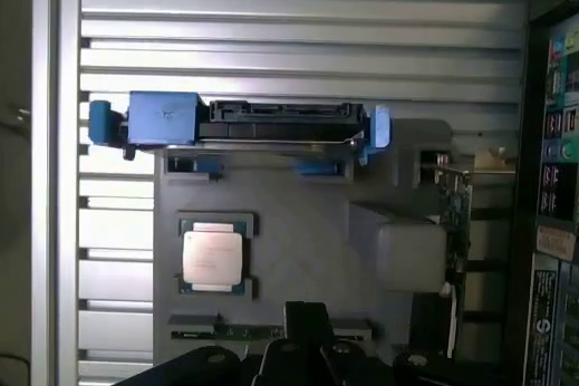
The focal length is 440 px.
The grey moulded fixture block at (302, 257) stays put; if you carried the square silver processor chip there, would you move it right or left across the image?
Answer: Right.
Is the square silver processor chip narrow enough for fingers limited to a 8.4 centimetres opening?
Answer: Yes.
